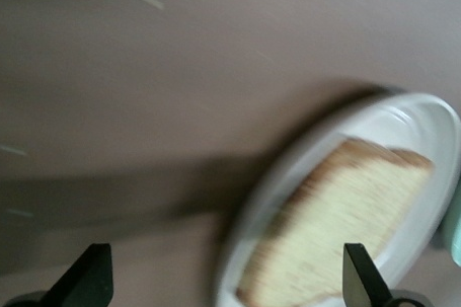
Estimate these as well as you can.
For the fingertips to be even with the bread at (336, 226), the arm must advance 4.5 cm.
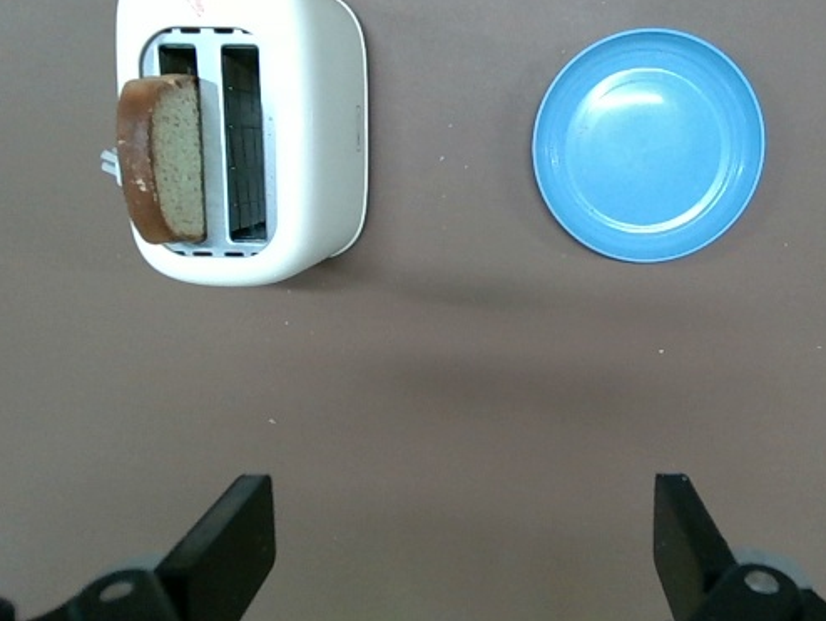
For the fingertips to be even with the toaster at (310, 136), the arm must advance 27.7 cm.
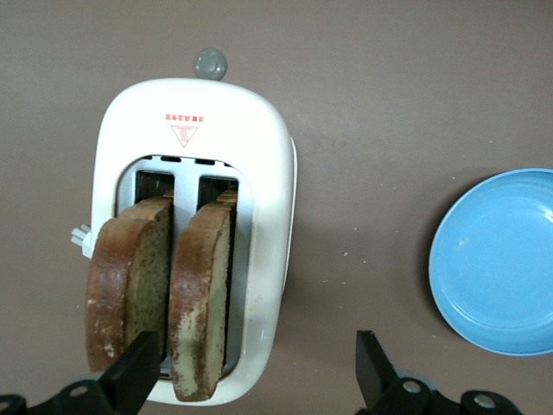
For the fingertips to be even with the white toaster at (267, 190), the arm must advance 5.3 cm.
